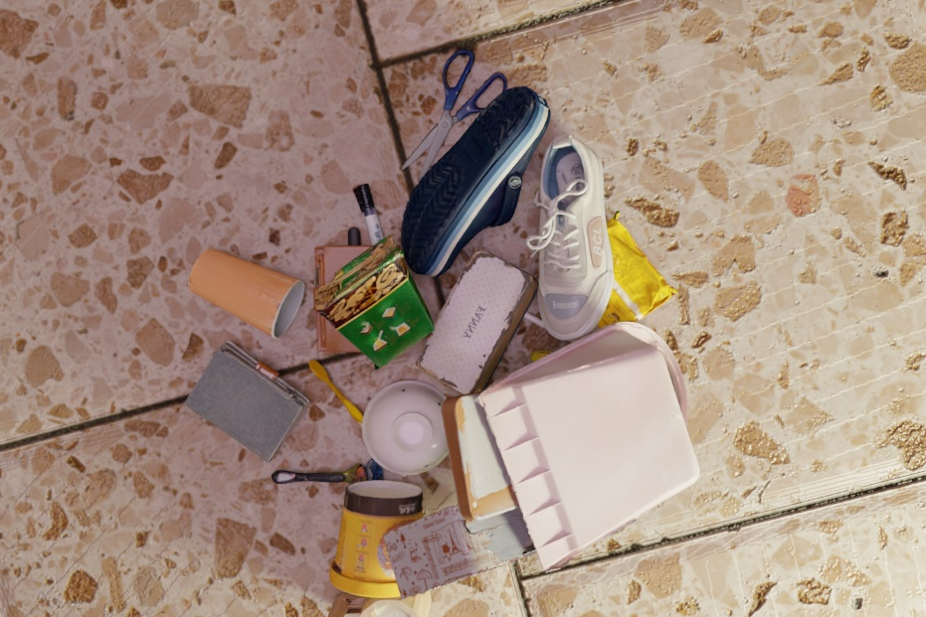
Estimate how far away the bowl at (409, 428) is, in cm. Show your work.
Opposite edges: (404, 380), (404, 476)
Actual size ≈ 11.7 cm
Size in pixels = 476 - 380 = 96 px
Focal length ≈ 910 px
Depth = focal length · actual size / size in pixels = 910 · 11.7 / 96 = 110.9 cm
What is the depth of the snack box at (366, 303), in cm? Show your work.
Opposite edges: (347, 262), (407, 349)
Actual size ≈ 12.2 cm
Size in pixels = √((407 - 347)² + (349 - 262)²) = 106 px
Depth = focal length · actual size / size in pixels = 910 · 12.2 / 106 = 104.7 cm
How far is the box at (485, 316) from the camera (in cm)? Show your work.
Opposite edges: (510, 262), (444, 384)
Actual size ≈ 16.7 cm
Size in pixels = √((510 - 444)² + (384 - 262)²) = 139 px
Depth = focal length · actual size / size in pixels = 910 · 16.7 / 139 = 109.3 cm
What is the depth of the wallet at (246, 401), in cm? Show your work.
Opposite edges: (204, 370), (291, 430)
Actual size ≈ 13.2 cm
Size in pixels = √((291 - 204)² + (430 - 370)²) = 106 px
Depth = focal length · actual size / size in pixels = 910 · 13.2 / 106 = 113.3 cm
